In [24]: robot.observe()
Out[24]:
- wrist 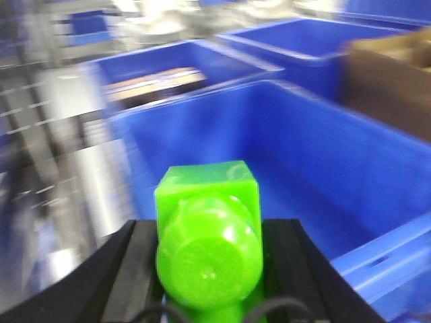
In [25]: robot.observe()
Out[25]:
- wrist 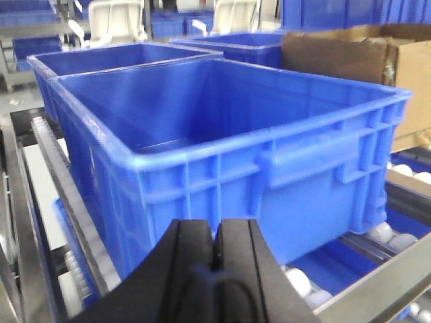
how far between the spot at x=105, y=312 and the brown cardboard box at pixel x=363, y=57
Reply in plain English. Straight line: 59.9cm.
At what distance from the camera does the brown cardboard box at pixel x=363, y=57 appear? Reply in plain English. Roughly 56.2cm from the viewpoint.
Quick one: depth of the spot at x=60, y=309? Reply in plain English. Estimated at 32.6cm.
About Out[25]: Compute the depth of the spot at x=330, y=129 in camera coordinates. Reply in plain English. About 30.5cm from the camera.
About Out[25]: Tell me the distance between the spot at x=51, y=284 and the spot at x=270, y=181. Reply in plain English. Close to 24.8cm.
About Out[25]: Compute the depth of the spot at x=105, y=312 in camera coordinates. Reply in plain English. Close to 6.7cm.
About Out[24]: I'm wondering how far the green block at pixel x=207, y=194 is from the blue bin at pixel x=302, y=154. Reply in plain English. Roughly 51.8cm in a straight line.
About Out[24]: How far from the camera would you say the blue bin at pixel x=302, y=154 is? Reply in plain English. Somewhere near 59.0cm.
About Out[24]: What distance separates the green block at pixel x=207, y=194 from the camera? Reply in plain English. Maybe 10.0cm.
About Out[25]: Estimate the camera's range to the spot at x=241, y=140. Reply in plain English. Somewhere near 25.3cm.
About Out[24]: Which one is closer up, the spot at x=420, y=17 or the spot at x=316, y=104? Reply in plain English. That would be the spot at x=316, y=104.
